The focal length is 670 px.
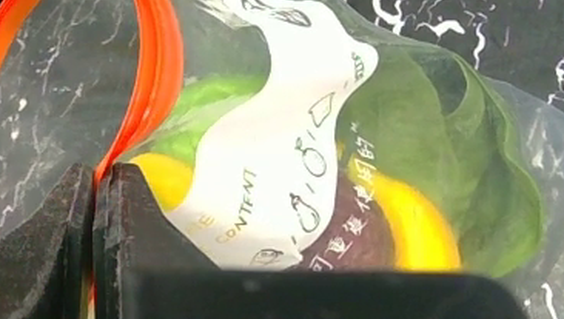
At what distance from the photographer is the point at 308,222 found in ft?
0.563

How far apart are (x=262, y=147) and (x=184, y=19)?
39 mm

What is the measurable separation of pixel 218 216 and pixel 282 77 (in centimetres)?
4.5

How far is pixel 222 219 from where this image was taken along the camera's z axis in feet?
0.519

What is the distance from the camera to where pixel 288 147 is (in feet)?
0.574

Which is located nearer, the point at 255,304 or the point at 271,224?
the point at 255,304

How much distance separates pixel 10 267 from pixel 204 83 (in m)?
0.091

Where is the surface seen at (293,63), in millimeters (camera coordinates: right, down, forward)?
(3, -26, 185)

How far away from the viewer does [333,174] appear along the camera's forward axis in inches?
7.17

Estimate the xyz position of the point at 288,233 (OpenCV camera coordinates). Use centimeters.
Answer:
(0.1, 1.8, 16.7)

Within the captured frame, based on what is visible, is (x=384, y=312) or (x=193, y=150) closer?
(x=384, y=312)

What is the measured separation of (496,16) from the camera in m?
0.395

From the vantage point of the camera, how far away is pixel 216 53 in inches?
6.83

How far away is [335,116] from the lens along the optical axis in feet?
0.617

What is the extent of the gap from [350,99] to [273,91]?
0.088 ft

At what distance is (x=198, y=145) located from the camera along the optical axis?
16.1 cm

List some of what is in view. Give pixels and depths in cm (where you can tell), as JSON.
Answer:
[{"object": "zip-top bag", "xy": [321, 131], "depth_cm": 18.3}, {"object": "zipper", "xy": [154, 31], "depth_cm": 16.3}, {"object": "green leaf", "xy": [421, 124]}]
